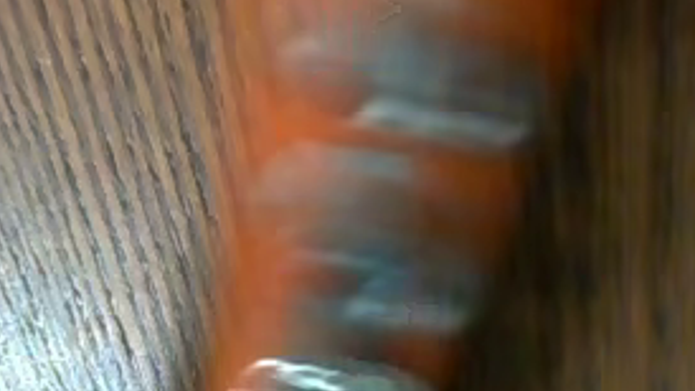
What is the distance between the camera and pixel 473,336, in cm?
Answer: That's 8.3 centimetres.
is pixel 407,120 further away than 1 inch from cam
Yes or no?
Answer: yes
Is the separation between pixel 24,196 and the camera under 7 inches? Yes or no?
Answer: yes
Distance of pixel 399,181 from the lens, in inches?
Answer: About 2.9 inches.
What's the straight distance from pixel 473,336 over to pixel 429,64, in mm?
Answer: 29 millimetres or so.
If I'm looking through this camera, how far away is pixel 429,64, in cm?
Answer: 6.9 centimetres.
